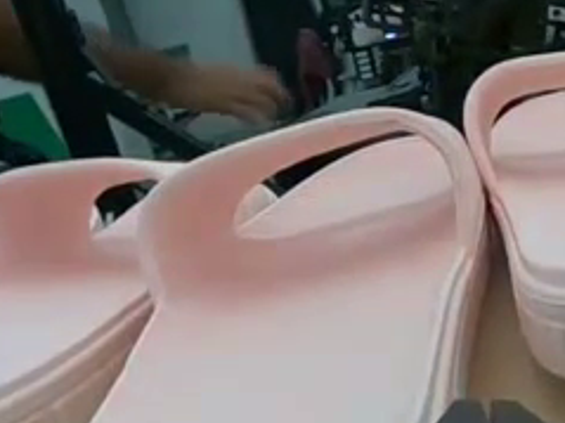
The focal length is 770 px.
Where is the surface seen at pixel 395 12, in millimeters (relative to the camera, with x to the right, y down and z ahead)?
(81, -139, 556)

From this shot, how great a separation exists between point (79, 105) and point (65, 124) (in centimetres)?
2.3

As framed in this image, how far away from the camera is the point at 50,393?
9.02 inches

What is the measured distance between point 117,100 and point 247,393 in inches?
24.88

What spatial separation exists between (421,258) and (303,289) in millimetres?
37

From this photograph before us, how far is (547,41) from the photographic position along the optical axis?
558 mm

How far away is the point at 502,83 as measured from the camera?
0.26 meters

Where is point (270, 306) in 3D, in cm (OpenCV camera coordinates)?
(-0.3, 2.8, 22.9)

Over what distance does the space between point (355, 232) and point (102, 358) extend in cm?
8.8

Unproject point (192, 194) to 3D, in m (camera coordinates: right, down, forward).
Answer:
(-0.026, -0.004, 0.241)

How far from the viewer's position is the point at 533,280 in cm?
16.2

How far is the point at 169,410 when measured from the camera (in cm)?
18.6

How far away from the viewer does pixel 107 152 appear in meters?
0.79

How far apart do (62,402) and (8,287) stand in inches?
3.99

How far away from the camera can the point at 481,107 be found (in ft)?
0.82

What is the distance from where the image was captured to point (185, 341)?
220 millimetres

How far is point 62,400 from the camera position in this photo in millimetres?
231
